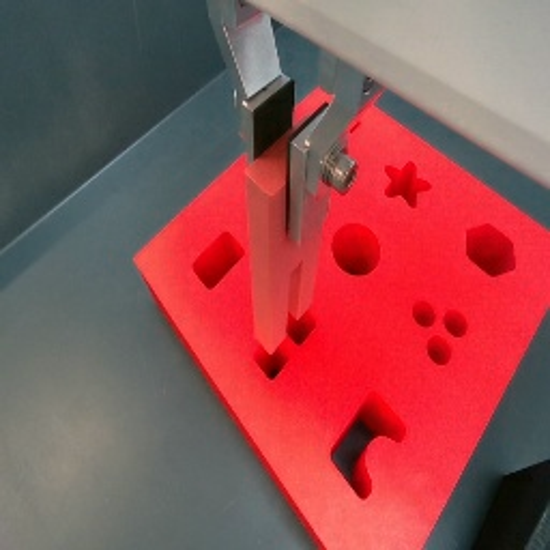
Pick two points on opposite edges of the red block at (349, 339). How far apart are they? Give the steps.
Physical size ≈ 23.7 cm
Endpoints: (235, 416), (530, 219)
Size in the image = √((530 − 235)² + (416 − 219)²) = 355 px
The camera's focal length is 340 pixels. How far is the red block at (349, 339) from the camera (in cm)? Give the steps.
Depth = focal length × physical size ÷ size in the image = 340 × 23.7 ÷ 355 = 22.7 cm
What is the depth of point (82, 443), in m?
0.246
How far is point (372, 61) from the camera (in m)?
0.073
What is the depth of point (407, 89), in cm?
7.1
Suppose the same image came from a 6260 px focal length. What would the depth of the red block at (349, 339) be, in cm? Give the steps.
Depth = focal length × physical size ÷ size in the image = 6260 × 23.7 ÷ 355 = 417.9 cm
